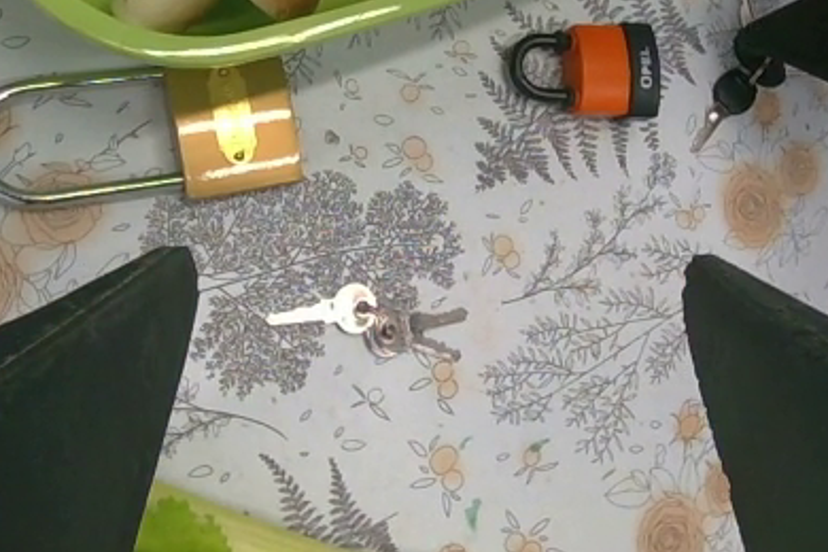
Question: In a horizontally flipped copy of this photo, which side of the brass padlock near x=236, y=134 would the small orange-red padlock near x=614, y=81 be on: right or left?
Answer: Left

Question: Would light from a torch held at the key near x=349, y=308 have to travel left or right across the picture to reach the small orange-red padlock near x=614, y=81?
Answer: Right

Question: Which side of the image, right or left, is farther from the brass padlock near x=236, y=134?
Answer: Right

